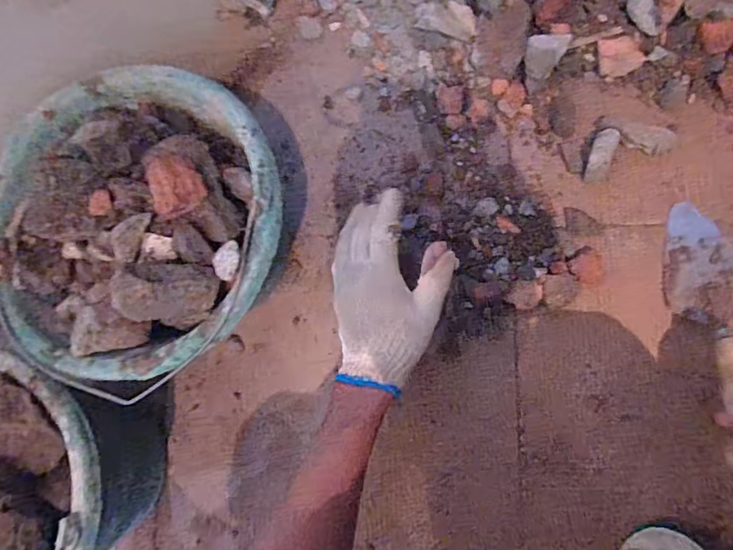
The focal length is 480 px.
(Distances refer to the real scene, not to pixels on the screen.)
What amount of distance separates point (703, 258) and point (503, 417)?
26.9 cm

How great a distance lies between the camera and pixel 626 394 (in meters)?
0.477

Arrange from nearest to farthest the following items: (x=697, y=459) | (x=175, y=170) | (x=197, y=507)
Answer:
(x=175, y=170), (x=697, y=459), (x=197, y=507)

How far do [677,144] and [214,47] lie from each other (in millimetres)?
526

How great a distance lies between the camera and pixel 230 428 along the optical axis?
0.572m

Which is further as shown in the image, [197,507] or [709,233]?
[197,507]

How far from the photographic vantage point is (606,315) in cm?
48.8

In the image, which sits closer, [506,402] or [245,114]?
[245,114]

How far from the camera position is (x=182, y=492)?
570 mm

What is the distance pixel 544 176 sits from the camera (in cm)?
52.7

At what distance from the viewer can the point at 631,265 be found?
0.488m

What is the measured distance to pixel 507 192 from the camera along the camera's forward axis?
1.745ft

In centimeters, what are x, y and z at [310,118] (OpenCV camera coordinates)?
(-6.2, -18.9, 60.2)

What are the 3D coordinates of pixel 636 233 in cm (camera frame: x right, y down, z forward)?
(29.7, -4.5, 49.3)

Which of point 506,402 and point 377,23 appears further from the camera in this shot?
point 377,23

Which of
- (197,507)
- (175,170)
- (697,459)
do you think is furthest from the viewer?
(197,507)

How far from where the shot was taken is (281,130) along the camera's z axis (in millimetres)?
610

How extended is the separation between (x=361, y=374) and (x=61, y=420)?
0.239m

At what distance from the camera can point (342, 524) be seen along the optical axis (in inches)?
15.04

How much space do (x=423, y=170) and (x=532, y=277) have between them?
6.93 inches

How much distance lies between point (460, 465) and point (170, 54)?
1.763 ft

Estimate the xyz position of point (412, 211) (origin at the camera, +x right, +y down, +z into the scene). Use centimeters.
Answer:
(5.6, -7.3, 55.6)

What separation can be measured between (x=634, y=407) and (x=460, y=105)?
1.256 ft
